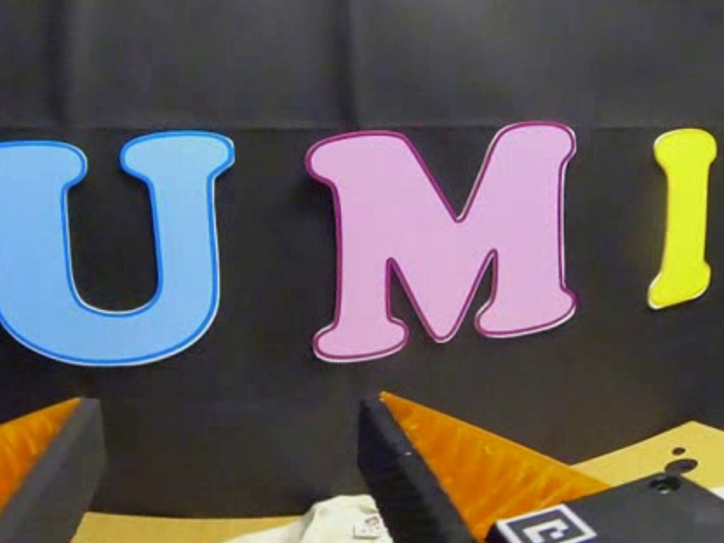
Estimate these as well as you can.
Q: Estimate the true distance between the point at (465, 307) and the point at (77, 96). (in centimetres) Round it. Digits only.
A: 55
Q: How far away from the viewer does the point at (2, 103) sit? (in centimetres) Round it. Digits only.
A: 52
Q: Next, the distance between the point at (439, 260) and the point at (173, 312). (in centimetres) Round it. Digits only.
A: 32
